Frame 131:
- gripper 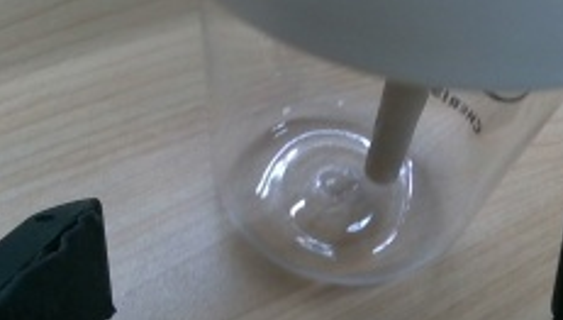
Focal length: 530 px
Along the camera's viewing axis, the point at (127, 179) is 15.5cm out.
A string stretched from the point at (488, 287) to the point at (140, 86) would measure 12.4cm.
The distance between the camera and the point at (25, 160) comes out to 15.7cm.
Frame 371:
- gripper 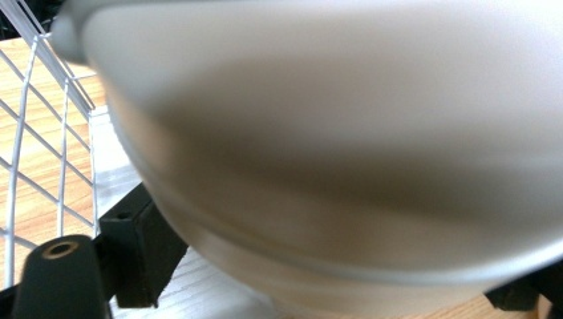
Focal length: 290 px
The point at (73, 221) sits 15.3cm from the camera.
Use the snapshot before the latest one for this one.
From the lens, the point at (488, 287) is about 14.3cm away.
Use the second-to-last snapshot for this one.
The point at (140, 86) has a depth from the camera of 17.7cm.
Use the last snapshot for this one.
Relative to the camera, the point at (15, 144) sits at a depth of 10.3cm.
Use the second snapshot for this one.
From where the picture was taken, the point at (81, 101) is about 17.9cm away.
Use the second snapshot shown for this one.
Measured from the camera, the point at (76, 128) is 18.1cm away.
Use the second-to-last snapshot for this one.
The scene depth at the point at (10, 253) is 7.3cm.
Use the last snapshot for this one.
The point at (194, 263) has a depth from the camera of 12.8cm.
